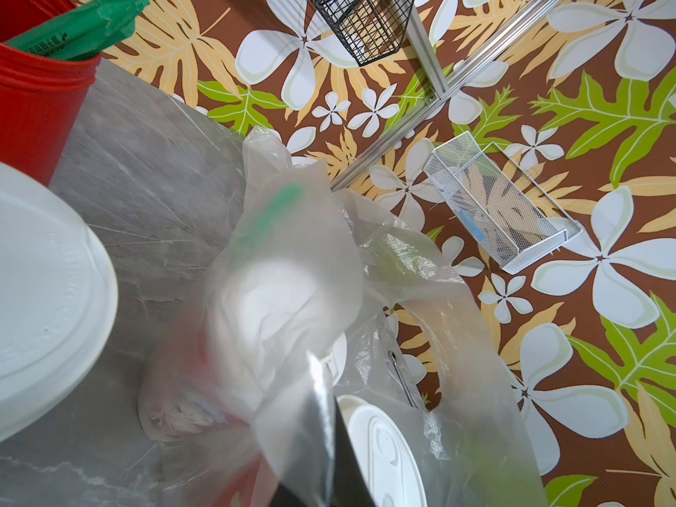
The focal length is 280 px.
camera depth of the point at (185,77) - 50 cm
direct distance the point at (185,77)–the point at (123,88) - 13 cm
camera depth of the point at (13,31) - 19 cm
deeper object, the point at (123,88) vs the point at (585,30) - the point at (585,30)
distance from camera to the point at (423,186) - 78 cm
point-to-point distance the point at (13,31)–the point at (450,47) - 76 cm
